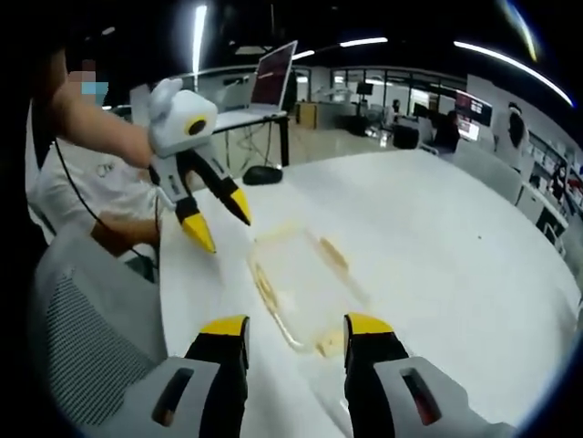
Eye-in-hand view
Q: Looking at this photo, what's the depth of the surface at <255, 63>? A rough figure will do. Say it as you would aloud.
A: one hundred fifty-six inches
Q: how far away is the surface at <310, 183> from the camera in this shot
A rough figure will do. Say it as you would aloud.
A: eighteen inches
Q: Going by depth from the camera, is the surface at <172, 137> the nearer one relative to the surface at <207, 359>? Return a boolean.
A: false
